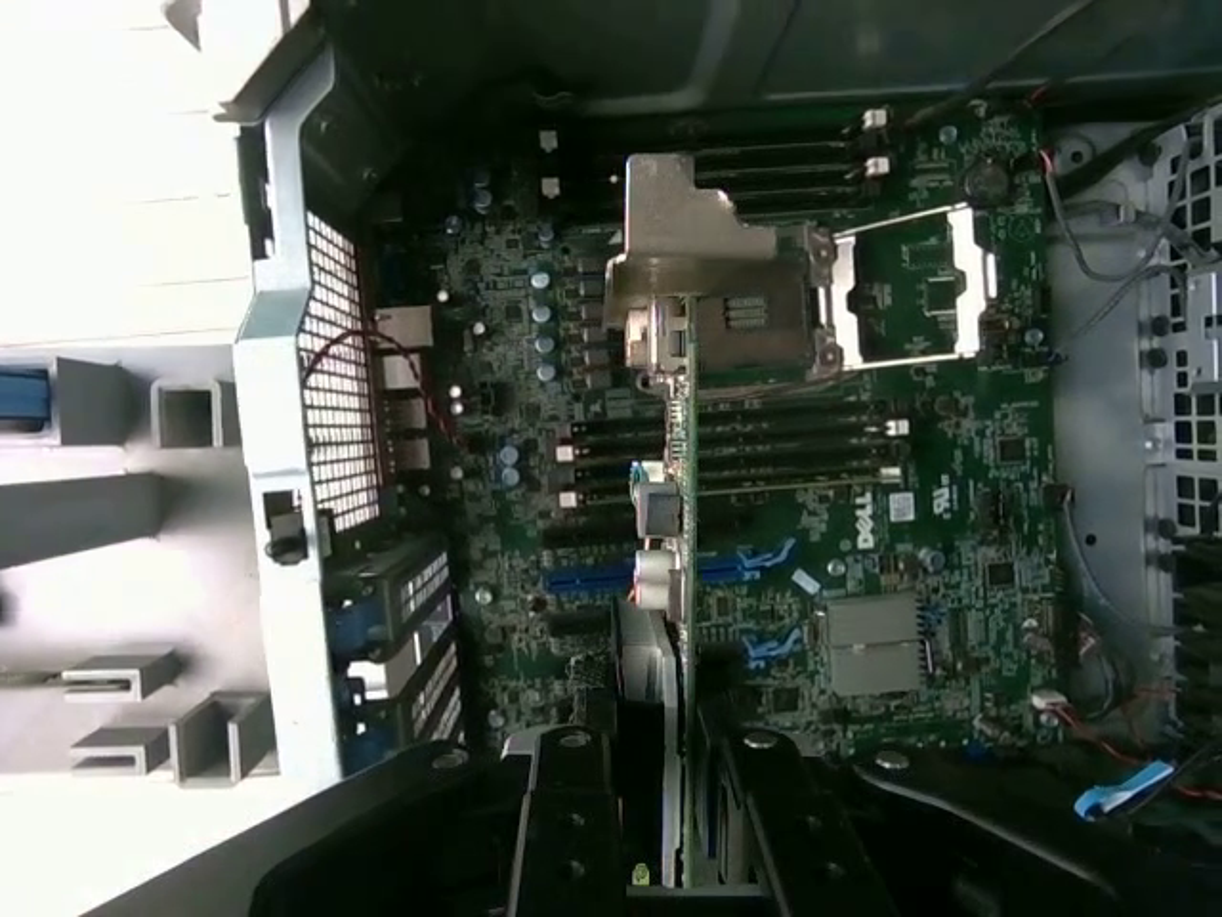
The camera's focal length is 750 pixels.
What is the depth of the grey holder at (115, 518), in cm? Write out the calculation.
True size ≈ 3.1 cm
Edge pixels: (76, 477), (83, 551)
Apparent size = √((83 − 76)² + (551 − 477)²) = 74 px
Distance = focal length × true size / apparent size = 750 × 3.1 / 74 = 31.4 cm
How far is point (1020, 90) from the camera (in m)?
0.333
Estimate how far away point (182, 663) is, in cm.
36.4
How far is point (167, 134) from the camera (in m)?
0.354
